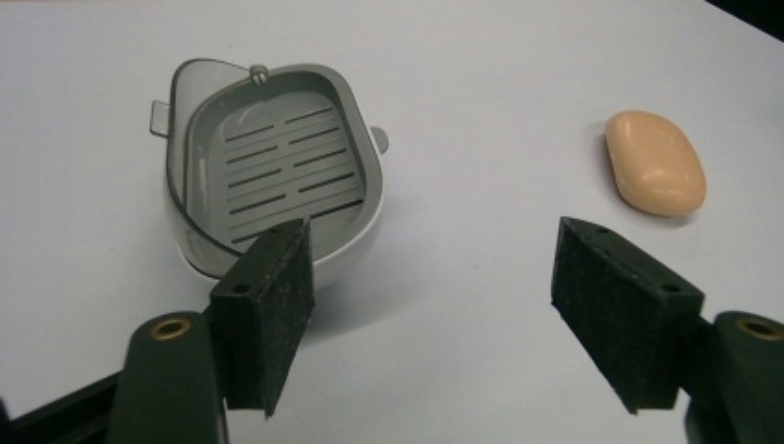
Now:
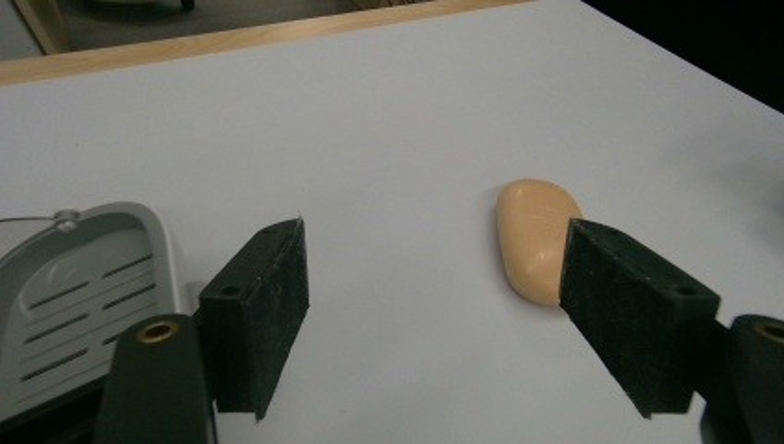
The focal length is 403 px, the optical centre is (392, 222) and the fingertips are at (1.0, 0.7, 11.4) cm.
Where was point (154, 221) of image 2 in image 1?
[342, 82]
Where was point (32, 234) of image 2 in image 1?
[233, 81]
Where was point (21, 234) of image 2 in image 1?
[224, 79]
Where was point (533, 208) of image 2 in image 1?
[644, 131]
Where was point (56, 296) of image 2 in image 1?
[246, 134]
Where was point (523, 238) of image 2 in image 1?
[636, 153]
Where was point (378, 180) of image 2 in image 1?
[493, 100]
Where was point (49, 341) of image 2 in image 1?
[246, 163]
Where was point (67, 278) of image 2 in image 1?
[255, 122]
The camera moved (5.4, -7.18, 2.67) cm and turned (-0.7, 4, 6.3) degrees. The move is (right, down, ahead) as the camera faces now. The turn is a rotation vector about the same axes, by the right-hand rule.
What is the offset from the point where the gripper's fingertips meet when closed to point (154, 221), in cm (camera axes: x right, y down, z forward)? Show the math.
In image 1: (342, 82)
Lens distortion: small
With the camera's turn undone = (342, 82) rotated by (0.7, -4, -6.3) degrees = (297, 83)
Disparity in x = 297 - 154 = 143 px
Pixels from centre = 297 - 392 = -95 px
Depth = (focal length * move right - pixels from centre * move ahead) / disparity = (403 * 5.4 - (-95) * 2.67) / 143 = (2176.2 - (-253.65)) / 143 = 2429.85 / 143 = 17.0 cm
Right of the camera = (x - centre x) * depth / focal length = (154 - 392) * 17.0 / 403 = -10.0 cm
Down from the camera = (y - centre y) * depth / focal length = (221 - 222) * 17.0 / 403 = 0.0 cm
From the fingertips = (right, down, depth) - fingertips = (-10.0, 0.0, 17.0) - (1.0, 0.7, 11.4) = (-11.0, -0.7, 5.6) cm
Between the fingers? no
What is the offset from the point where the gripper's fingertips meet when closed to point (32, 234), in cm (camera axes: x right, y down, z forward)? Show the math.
In image 1: (233, 81)
Lens distortion: small
With the camera's turn undone = (233, 81) rotated by (0.7, -4, -6.3) degrees = (183, 91)
Disparity in x = 183 - 32 = 151 px
Pixels from centre = 183 - 392 = -209 px
Depth = (focal length * move right - pixels from centre * move ahead) / disparity = (403 * 5.4 - (-209) * 2.67) / 151 = (2176.2 - (-558.03)) / 151 = 2734.23 / 151 = 18.1 cm
Right of the camera ≈ -16.4 cm
Down from the camera ≈ 0.5 cm
From the fingertips = (right, down, depth) - fingertips = (-16.4, 0.5, 18.1) - (1.0, 0.7, 11.4) = (-17.4, -0.2, 6.7) cm
Between the fingers? no
